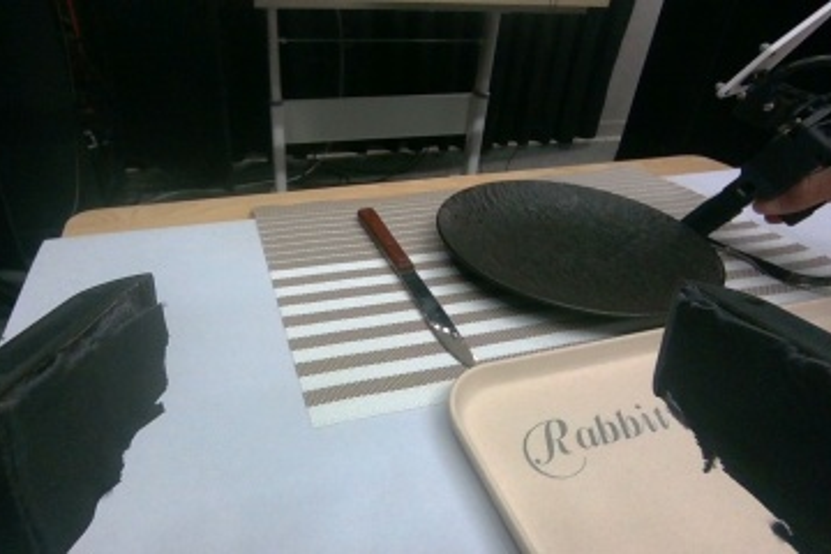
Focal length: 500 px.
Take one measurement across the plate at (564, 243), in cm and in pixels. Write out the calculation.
Physical span ≈ 20.4 cm
Edges: (437, 217), (723, 279)
Span in pixels = √((723 - 437)² + (279 - 217)²) = 293 px
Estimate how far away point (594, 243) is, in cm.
40.5
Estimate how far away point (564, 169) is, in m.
0.62
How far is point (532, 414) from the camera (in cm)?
25.9
